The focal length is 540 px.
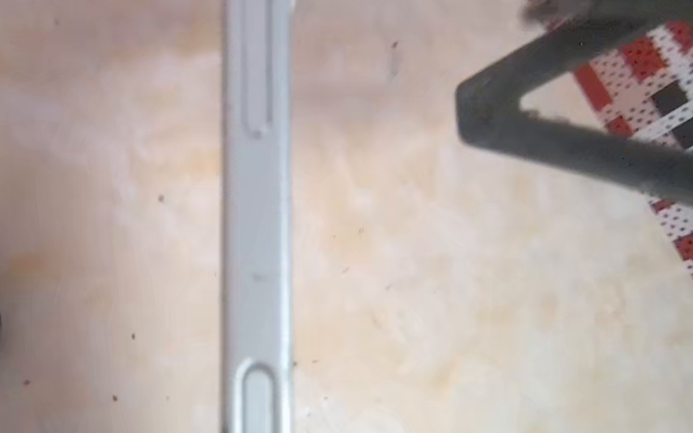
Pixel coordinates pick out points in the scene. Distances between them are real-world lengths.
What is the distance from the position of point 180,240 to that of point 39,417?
0.07m

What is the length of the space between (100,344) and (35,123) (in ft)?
0.25

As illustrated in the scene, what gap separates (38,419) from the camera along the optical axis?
0.455 feet

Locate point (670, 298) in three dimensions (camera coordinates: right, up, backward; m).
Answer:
(0.210, -0.055, -0.403)

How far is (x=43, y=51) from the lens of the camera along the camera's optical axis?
0.630 feet

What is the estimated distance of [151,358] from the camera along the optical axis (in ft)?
0.55

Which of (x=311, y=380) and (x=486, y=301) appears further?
(x=486, y=301)

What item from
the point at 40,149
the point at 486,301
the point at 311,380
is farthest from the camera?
the point at 486,301

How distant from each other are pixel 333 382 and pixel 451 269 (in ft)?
0.31

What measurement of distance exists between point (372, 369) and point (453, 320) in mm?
59

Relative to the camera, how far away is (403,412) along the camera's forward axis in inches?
8.73

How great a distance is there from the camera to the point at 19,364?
142 millimetres

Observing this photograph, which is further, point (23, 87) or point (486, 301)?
point (486, 301)

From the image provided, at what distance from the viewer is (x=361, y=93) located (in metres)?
0.29

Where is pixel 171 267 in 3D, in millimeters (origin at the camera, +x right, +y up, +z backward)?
(-62, -17, -186)

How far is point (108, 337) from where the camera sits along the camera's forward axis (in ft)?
0.53

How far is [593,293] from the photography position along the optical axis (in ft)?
1.14

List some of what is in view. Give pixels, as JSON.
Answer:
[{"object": "white phone", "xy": [256, 274]}]
